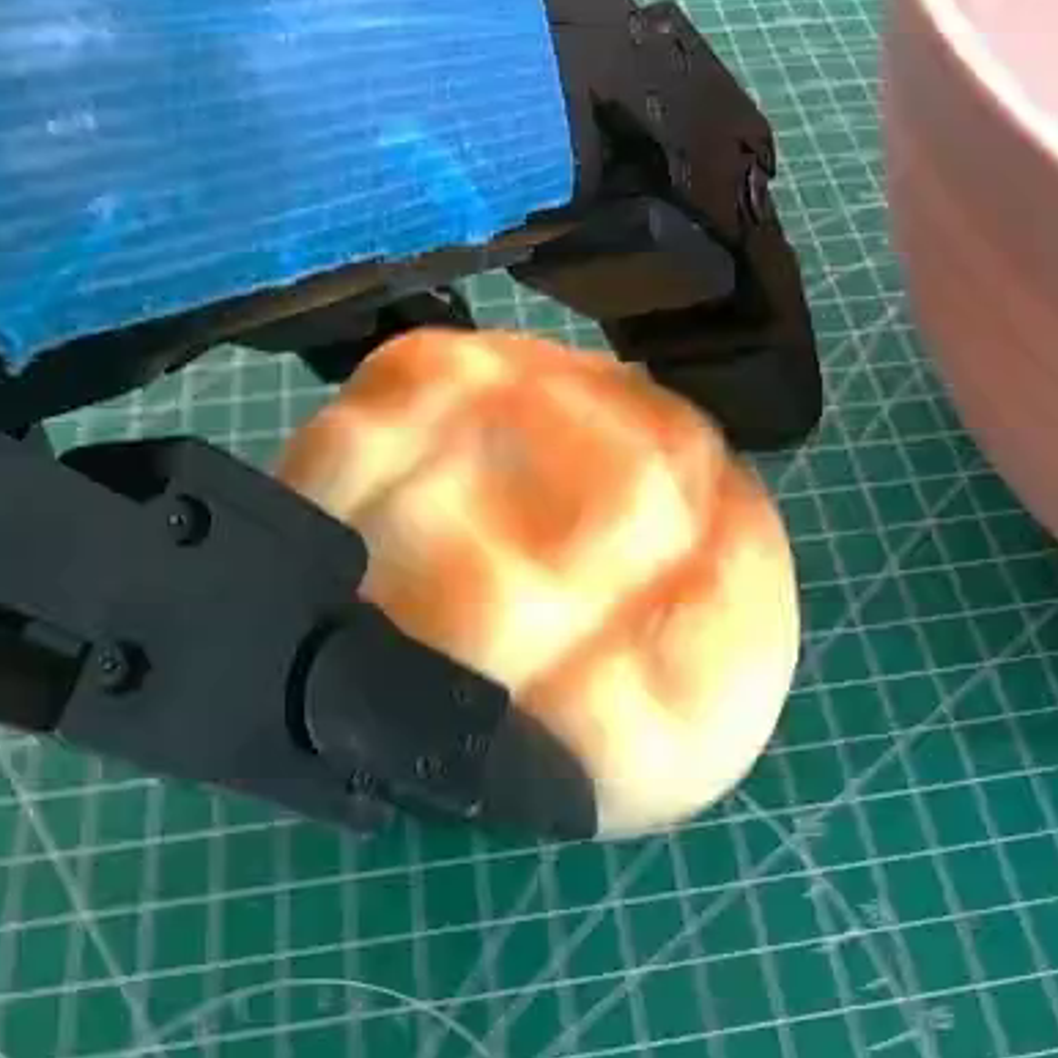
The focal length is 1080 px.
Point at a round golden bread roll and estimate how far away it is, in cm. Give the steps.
Position in the image: (549, 568)
Opposite edges: (385, 345), (763, 746)
Span in pixels = sqrt((763 - 385)^2 + (746 - 345)^2) = 551 px
Physical span ≈ 7.3 cm
Depth = focal length * physical span / span in pixels = 1080 * 7.3 / 551 = 14.3 cm
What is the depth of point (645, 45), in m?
0.109
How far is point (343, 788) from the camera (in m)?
0.092
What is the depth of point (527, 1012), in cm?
14.6
